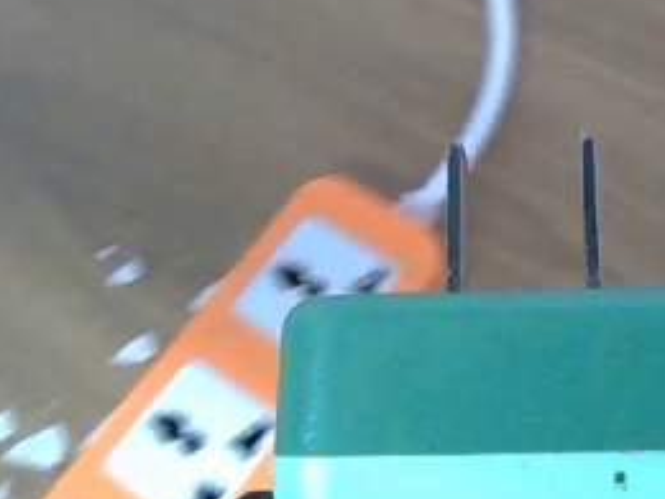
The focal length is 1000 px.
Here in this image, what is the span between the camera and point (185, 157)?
34.9cm

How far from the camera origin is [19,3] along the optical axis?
40.6cm

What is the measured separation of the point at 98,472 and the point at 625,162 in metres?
0.17

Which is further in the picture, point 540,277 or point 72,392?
point 72,392

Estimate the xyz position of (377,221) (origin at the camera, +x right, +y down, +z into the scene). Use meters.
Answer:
(0.013, -0.008, 0.279)

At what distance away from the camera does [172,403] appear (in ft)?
0.90

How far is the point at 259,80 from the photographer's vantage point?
355 mm

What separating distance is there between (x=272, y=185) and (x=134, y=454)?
10.1 centimetres

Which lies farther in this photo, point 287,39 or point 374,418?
point 287,39

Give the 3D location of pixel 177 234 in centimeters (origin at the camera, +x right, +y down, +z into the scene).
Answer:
(-4.8, -0.5, 33.6)

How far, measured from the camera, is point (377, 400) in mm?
81

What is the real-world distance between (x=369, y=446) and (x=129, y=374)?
0.808 feet

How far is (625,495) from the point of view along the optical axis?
0.244ft

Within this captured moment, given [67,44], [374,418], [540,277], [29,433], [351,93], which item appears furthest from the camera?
[67,44]

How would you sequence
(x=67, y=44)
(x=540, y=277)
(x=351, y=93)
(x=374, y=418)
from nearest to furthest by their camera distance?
(x=374, y=418)
(x=540, y=277)
(x=351, y=93)
(x=67, y=44)

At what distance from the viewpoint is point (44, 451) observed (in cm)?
31.5

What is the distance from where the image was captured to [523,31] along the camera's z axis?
331mm

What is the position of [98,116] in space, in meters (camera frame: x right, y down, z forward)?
(-0.080, -0.047, 0.368)

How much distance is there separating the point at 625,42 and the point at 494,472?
26.9 cm

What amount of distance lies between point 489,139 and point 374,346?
24.3cm

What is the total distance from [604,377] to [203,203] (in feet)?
0.88

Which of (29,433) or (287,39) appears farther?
(287,39)

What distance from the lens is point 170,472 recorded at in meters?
0.27
